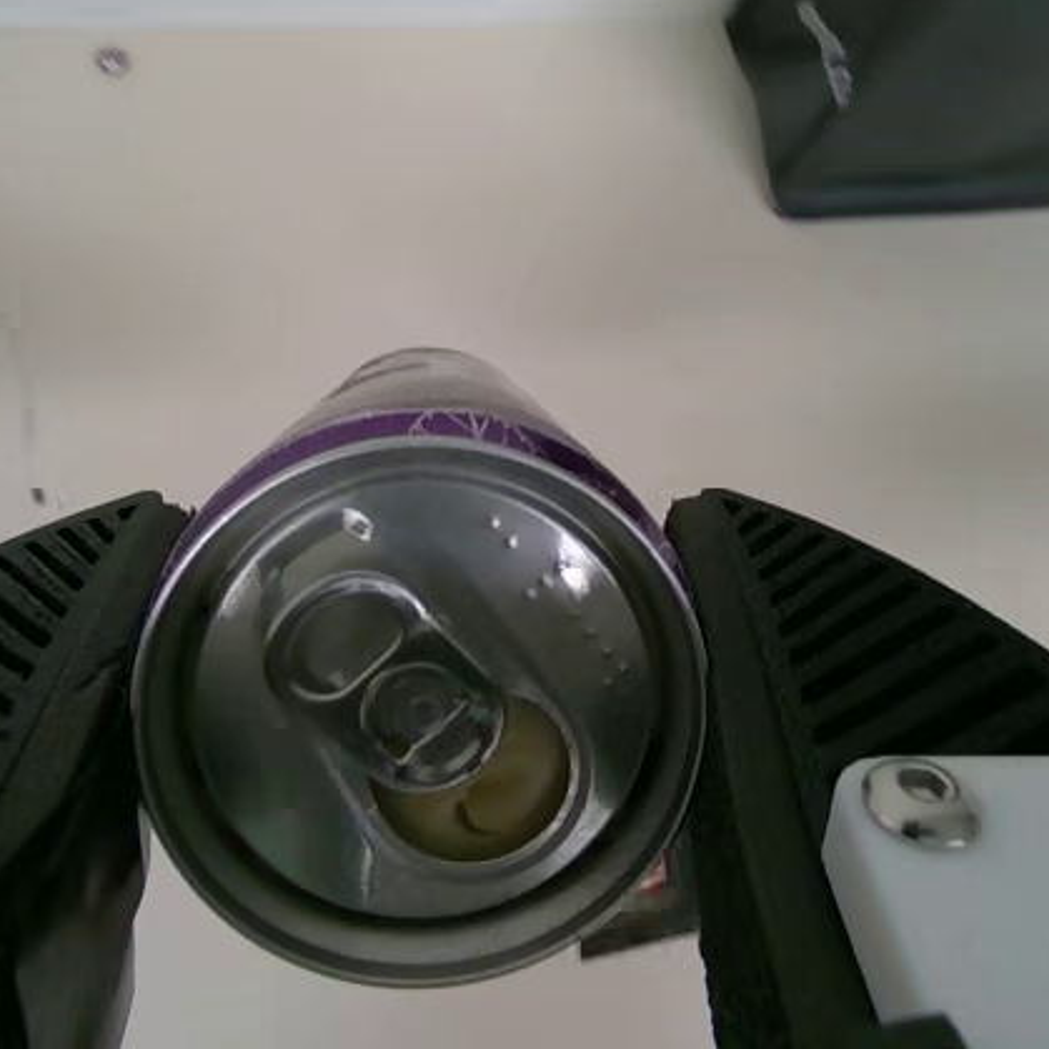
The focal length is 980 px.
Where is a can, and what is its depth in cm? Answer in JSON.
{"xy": [419, 709], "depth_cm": 9.3}
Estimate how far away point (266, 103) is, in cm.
45.4
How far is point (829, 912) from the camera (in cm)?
6.7
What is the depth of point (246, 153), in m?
0.445
